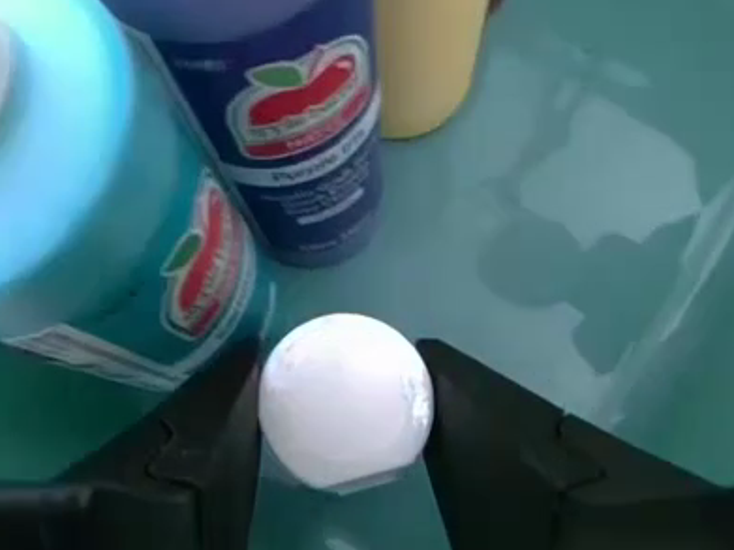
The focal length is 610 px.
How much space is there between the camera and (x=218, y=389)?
0.268 ft

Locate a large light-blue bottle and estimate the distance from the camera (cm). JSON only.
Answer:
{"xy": [0, 184], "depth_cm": 6.5}

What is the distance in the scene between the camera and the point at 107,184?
0.233 ft

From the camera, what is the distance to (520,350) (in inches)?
7.59

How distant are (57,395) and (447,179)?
138 mm

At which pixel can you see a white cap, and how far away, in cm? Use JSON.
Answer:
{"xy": [340, 402], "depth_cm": 9.1}

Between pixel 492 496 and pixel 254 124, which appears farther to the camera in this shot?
pixel 254 124

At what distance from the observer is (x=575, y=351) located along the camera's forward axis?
7.57 inches

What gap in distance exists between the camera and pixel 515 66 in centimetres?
21.9

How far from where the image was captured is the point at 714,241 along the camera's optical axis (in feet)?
0.66

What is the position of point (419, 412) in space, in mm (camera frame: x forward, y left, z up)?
(91, -7, -20)

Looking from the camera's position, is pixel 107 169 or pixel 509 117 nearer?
pixel 107 169

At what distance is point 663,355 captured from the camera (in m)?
0.19

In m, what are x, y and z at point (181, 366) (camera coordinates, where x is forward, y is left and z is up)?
(0.122, 0.039, -0.019)

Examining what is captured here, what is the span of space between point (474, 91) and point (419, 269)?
67mm

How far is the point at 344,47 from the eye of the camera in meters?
0.10

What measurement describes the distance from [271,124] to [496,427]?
0.07 m

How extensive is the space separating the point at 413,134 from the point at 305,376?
5.25 inches

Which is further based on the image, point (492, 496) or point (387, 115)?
point (387, 115)
